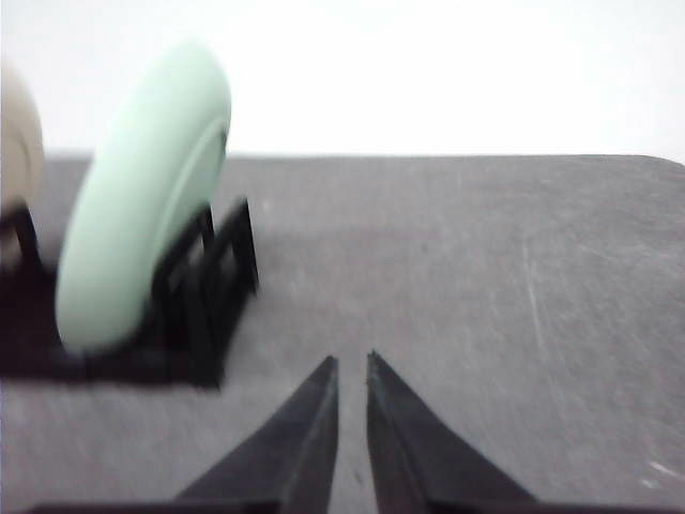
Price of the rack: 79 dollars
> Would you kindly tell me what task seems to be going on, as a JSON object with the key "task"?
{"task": "putting plates into a rack or taking them out of it"}
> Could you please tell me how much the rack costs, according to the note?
79 dollars
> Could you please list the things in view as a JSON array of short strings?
["pale green plate", "cream-coloured rounded object", "black rack", "grey surface", "black gripper fingers"]
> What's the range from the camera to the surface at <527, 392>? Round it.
It's 0.30 meters away.
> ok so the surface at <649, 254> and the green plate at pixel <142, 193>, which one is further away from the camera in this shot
The surface at <649, 254>.
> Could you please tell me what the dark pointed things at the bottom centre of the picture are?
They appear to be the two fingers of the gripper.
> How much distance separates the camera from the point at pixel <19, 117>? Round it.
Roughly 0.33 meters from the viewpoint.
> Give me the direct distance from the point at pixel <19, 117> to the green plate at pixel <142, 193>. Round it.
About 0.18 meters apart.
